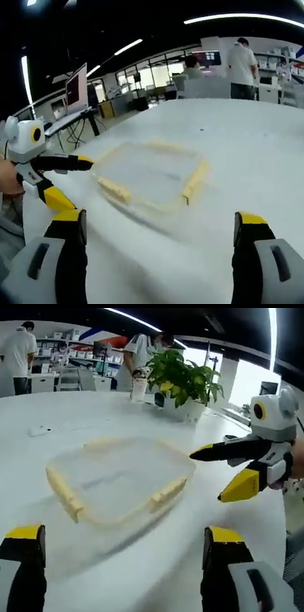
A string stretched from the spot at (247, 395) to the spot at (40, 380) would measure 564.1 centimeters.
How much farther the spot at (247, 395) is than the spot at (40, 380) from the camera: 231.1 centimeters.
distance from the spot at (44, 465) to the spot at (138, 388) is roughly 81.0 centimeters
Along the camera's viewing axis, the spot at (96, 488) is 23.5 centimeters out.
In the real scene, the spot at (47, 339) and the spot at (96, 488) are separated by 579.4 centimeters, point to point.
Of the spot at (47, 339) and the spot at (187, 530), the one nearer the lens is the spot at (187, 530).
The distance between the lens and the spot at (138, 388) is 90.5 centimeters.
